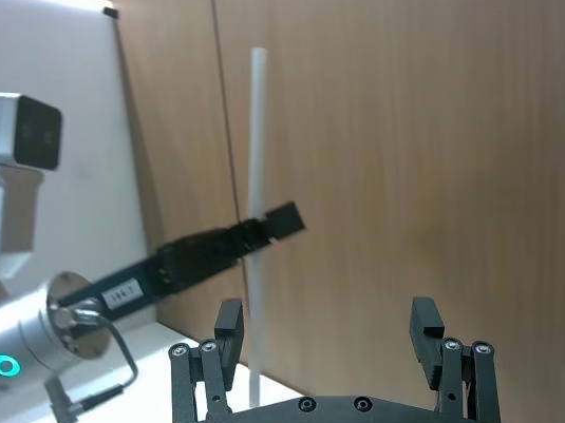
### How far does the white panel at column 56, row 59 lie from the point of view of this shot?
The depth is 0.782 m.

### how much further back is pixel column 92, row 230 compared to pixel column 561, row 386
I'd say 0.501 m.

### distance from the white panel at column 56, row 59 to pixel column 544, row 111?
I get 0.804 m.

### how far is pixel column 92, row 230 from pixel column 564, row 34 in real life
I'd say 0.820 m.

